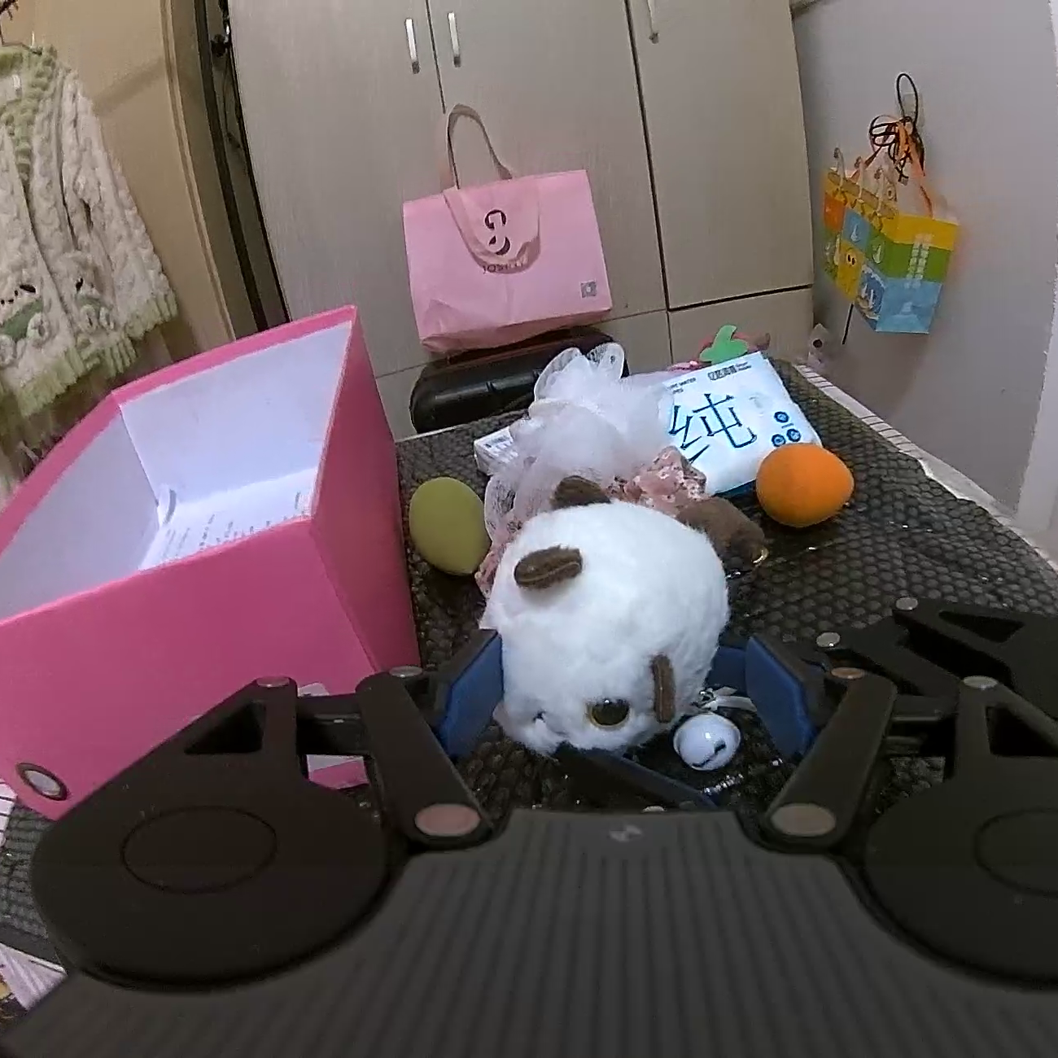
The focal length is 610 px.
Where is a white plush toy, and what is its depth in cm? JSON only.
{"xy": [606, 604], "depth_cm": 14.6}
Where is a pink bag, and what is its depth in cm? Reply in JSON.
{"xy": [507, 259], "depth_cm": 90.6}
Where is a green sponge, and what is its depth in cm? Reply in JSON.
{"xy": [448, 531], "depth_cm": 28.2}
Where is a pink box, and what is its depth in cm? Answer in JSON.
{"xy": [146, 574], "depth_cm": 12.5}
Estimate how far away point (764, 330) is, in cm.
124.8
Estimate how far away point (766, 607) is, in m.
0.251
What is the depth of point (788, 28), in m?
0.906
